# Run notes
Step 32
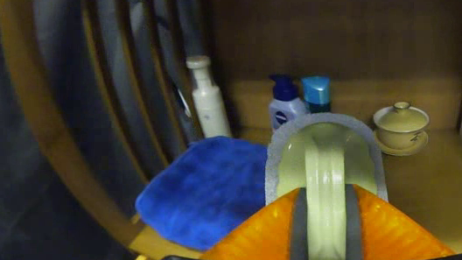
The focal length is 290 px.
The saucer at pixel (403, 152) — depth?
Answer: Somewhere near 37.6 centimeters.
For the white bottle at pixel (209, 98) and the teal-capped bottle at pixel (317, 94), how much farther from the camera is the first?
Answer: My estimate is 7.1 centimeters.
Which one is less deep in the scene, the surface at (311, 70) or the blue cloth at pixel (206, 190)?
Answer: The blue cloth at pixel (206, 190) is nearer.
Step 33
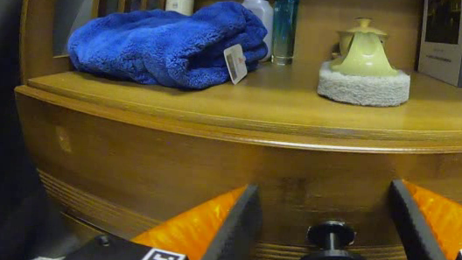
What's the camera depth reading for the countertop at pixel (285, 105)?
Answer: Close to 19.8 centimeters.
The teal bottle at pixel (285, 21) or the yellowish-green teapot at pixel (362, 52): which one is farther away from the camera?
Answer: It's the teal bottle.
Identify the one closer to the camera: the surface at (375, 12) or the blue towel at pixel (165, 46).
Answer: Going with the blue towel at pixel (165, 46).
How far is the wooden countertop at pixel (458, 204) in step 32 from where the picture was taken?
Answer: 26.8 centimeters.
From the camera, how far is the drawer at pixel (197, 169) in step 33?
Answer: 17.5 centimeters from the camera.
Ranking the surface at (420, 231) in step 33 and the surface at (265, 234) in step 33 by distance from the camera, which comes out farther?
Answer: It would be the surface at (265, 234) in step 33.
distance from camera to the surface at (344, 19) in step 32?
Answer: Somewhere near 38.4 centimeters.
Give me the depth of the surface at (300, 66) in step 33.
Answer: The surface at (300, 66) in step 33 sits about 41.7 centimeters away.
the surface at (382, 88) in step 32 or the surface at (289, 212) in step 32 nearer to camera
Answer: the surface at (289, 212) in step 32
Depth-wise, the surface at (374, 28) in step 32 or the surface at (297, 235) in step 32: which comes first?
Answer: the surface at (297, 235) in step 32
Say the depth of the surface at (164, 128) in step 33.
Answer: It's roughly 17.3 centimeters from the lens.
